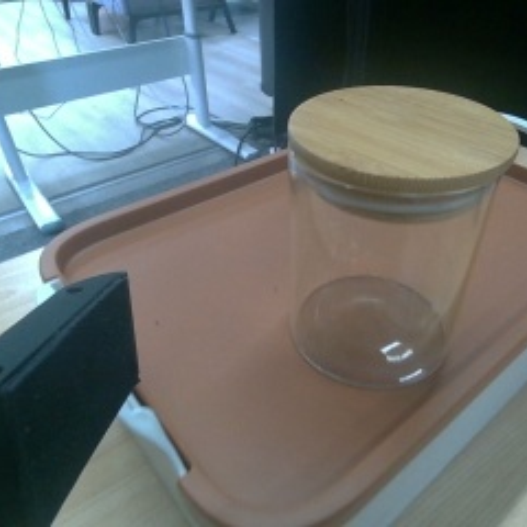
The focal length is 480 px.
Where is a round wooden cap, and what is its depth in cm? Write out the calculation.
Position in the image: (394, 139)
Endpoints: (290, 139), (517, 139)
Size in the image = 517 − 290 = 227 px
Real size ≈ 6.4 cm
Depth = focal length × real size ÷ size in the image = 480 × 6.4 ÷ 227 = 13.5 cm
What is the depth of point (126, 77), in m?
1.75
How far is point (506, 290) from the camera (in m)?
0.21
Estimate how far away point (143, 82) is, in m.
1.81
